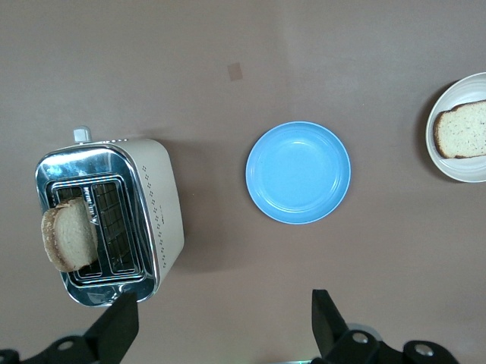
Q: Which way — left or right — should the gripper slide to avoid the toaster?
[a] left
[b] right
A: [b]
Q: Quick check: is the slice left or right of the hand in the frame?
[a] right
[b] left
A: [b]
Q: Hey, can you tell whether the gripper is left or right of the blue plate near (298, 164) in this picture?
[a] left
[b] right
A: [a]
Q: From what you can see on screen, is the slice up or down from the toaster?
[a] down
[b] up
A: [a]
